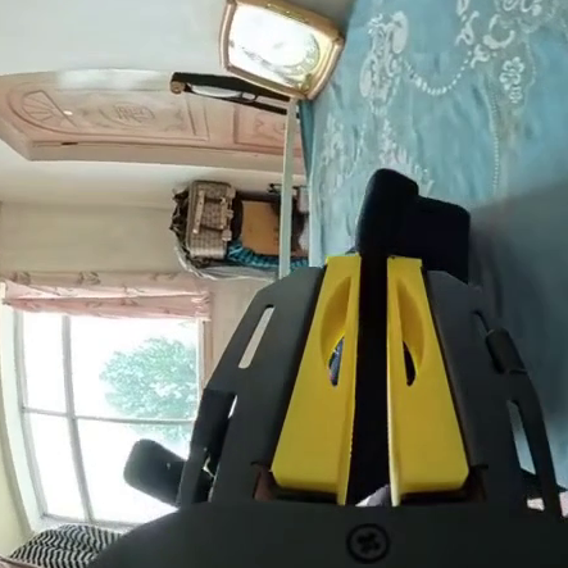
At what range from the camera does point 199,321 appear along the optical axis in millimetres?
3407

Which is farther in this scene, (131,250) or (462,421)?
(131,250)

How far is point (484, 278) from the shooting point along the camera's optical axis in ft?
1.060

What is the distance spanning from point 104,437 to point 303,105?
3.815 m

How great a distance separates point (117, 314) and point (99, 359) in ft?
2.082

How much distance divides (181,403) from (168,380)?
268 millimetres

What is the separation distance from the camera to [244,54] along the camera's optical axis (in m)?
1.055

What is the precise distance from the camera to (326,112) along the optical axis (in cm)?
105.0

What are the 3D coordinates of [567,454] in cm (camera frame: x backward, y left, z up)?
(-19.7, -20.5, -13.5)

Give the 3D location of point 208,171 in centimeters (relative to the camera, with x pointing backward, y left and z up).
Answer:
(-238.7, 53.4, 74.9)

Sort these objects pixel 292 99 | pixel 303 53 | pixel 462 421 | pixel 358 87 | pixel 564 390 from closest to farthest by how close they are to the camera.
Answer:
1. pixel 462 421
2. pixel 564 390
3. pixel 358 87
4. pixel 303 53
5. pixel 292 99

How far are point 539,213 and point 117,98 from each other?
6.165 ft

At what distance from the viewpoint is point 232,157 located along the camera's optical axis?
2.317m

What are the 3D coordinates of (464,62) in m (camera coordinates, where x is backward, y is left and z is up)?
(-0.360, -0.215, 0.282)

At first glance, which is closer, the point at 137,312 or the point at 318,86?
the point at 318,86

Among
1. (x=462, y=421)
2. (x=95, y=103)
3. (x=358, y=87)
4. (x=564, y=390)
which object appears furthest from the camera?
(x=95, y=103)

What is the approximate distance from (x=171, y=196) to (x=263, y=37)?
222.9 centimetres

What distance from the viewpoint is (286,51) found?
1001 millimetres

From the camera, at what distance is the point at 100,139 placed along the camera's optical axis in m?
2.074

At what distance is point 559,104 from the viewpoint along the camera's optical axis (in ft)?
0.730

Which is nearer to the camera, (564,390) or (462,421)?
(462,421)

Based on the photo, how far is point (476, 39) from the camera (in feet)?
1.087

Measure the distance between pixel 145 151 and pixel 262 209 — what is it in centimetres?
97.0
